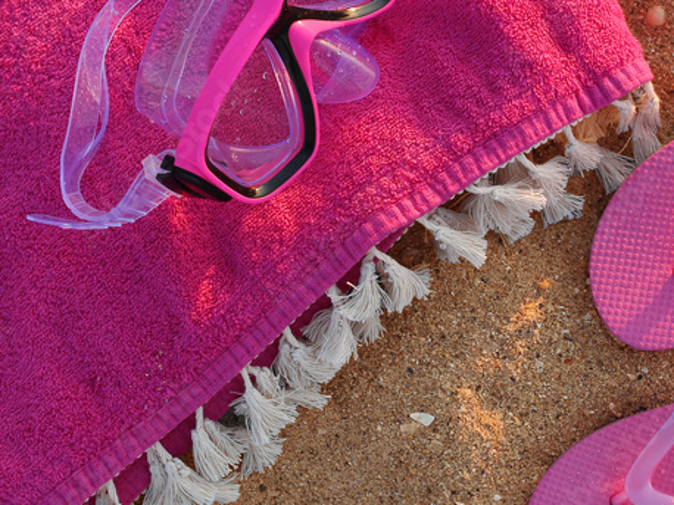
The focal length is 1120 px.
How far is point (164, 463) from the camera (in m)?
0.561
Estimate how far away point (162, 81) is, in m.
0.550
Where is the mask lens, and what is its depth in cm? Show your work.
Location: (256, 121)
Endpoints: (239, 183), (271, 44)
Size in pixels = sqrt((271 - 239)**2 + (183 - 44)**2) = 143 px
Physical size ~ 6.9 cm
Distance from the camera = focal length * physical size / size in pixels = 1120 * 6.9 / 143 = 54.0 cm
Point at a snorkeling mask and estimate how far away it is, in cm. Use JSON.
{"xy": [270, 43], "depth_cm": 52.5}
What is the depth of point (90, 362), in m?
0.549
